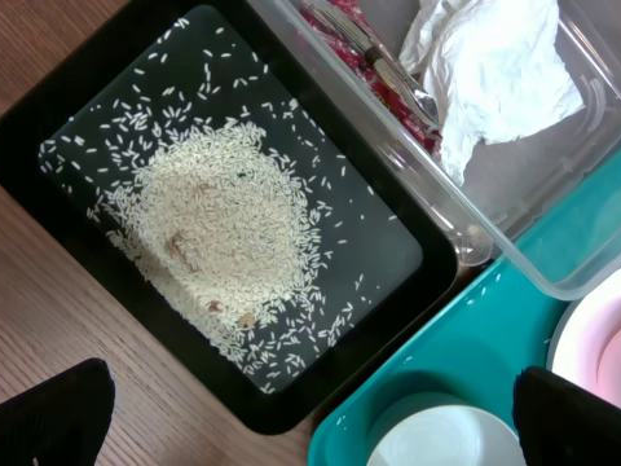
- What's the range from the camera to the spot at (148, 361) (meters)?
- Approximately 0.32 meters.
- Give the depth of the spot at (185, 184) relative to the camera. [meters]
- Approximately 0.30 meters.
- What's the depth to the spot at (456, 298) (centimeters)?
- Approximately 32 centimeters.
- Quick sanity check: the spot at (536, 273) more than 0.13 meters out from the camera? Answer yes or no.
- Yes.
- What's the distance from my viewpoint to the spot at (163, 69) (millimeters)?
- Approximately 295 millimeters.
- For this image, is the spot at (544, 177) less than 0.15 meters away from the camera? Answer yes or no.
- No.
